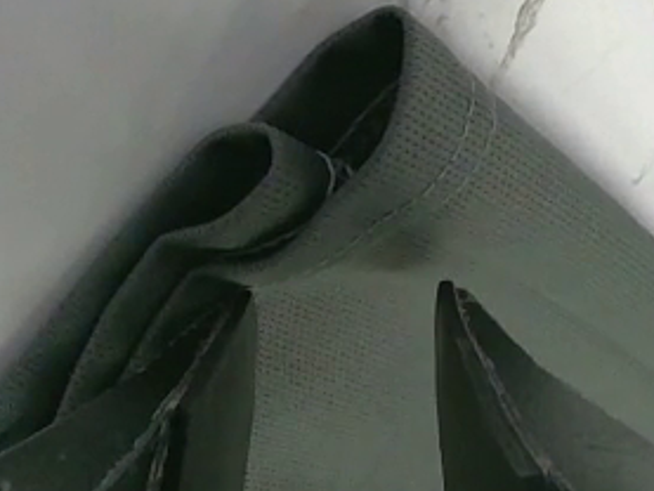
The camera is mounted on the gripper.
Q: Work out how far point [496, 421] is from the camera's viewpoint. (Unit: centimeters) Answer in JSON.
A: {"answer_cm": 9.1}
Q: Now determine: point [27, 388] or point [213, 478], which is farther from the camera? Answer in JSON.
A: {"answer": "point [27, 388]"}
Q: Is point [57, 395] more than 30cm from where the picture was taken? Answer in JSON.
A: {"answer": false}
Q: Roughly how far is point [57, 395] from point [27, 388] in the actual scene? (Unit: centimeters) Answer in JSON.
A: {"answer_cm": 0.5}
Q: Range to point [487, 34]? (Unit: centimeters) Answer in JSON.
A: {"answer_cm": 14.4}
